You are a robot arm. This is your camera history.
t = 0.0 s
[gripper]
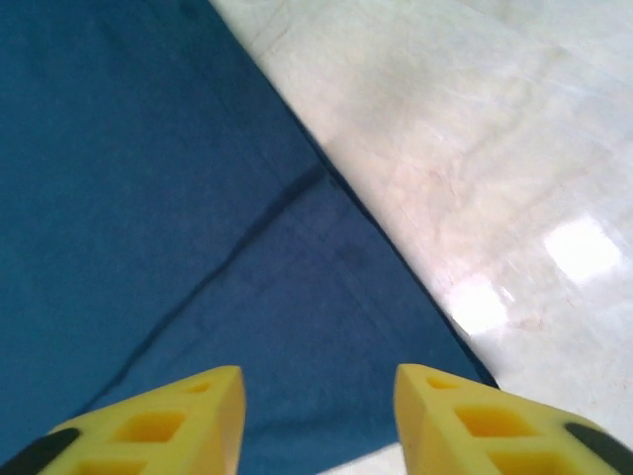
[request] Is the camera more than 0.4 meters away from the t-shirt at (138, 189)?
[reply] No.
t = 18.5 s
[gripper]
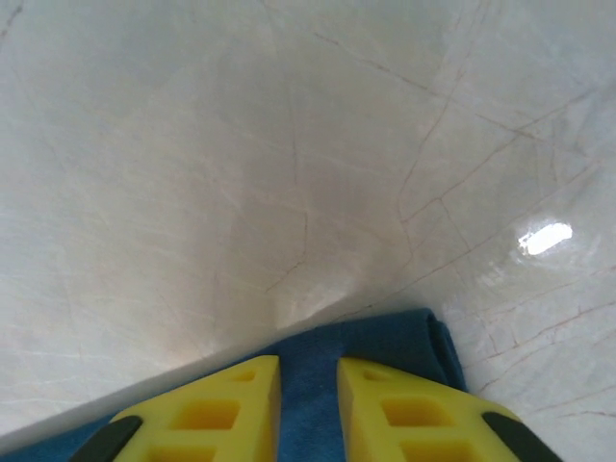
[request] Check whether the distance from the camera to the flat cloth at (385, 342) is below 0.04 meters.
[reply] No.
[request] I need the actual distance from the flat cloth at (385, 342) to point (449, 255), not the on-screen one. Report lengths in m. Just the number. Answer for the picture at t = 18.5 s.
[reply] 0.025
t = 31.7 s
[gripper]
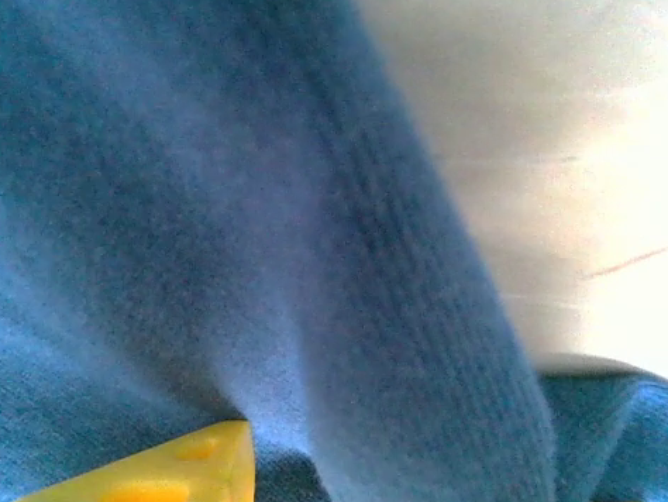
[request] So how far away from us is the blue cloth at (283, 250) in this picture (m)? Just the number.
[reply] 0.054
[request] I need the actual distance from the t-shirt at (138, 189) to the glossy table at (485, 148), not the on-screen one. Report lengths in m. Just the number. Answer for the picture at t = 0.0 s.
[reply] 0.145
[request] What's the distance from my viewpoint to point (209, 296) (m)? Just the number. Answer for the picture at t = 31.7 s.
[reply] 0.065
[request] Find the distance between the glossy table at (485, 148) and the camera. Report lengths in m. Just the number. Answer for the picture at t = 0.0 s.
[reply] 0.143
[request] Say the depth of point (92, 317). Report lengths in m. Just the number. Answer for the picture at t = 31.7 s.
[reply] 0.067
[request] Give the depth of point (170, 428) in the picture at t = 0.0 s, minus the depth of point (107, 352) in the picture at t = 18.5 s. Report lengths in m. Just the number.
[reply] -0.030
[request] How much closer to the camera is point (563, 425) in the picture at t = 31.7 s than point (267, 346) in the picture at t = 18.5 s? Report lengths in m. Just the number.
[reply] 0.029
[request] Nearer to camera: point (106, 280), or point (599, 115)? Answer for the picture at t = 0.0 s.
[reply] point (599, 115)
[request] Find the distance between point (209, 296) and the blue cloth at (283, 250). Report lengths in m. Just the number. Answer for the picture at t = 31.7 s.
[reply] 0.016
